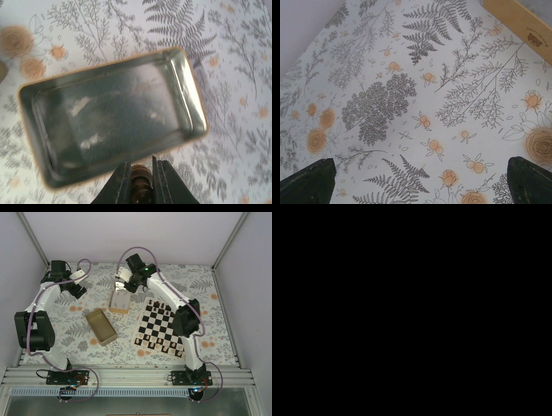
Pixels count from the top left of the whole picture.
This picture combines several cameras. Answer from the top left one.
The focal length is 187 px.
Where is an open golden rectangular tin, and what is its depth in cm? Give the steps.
Pixel: (113, 117)
Edges: (29, 140), (197, 89)
Apparent size = sqrt((197 - 29)^2 + (140 - 89)^2) = 176 px
Physical size ≈ 21.7 cm
Distance = focal length * physical size / apparent size = 187 * 21.7 / 176 = 23.1 cm
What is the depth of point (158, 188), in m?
0.06
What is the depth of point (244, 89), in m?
0.29
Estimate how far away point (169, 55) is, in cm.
26.7
